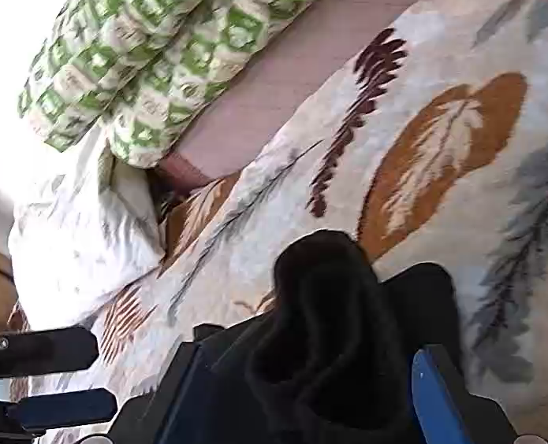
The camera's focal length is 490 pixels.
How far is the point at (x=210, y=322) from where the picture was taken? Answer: 43.8 cm.
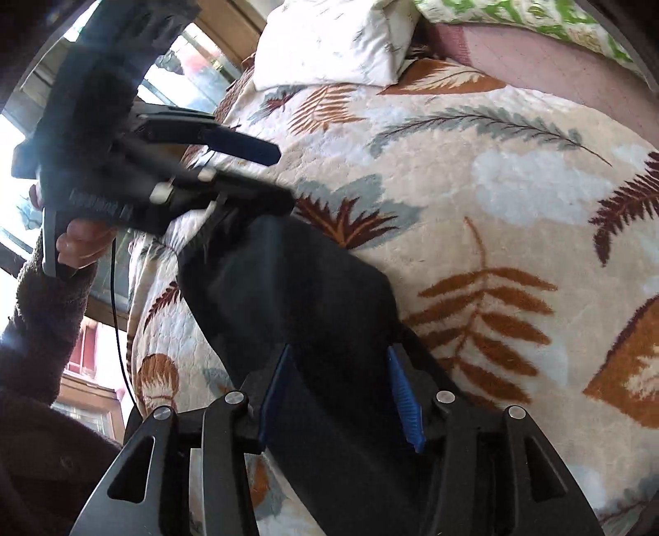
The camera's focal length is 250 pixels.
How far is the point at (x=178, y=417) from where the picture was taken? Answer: 6.7 cm.
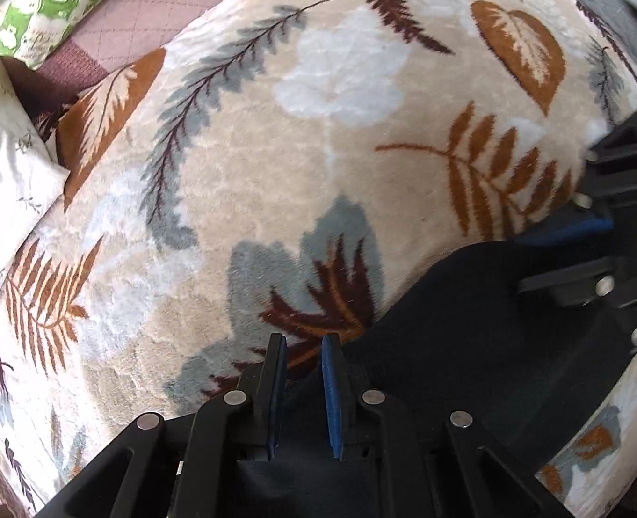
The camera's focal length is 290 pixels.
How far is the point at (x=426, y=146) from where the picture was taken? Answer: 14.8 cm.
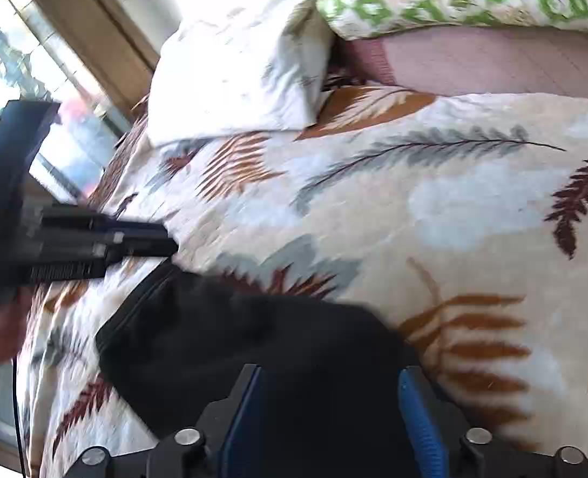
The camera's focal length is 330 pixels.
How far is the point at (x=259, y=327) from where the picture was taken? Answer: 21.6 cm.
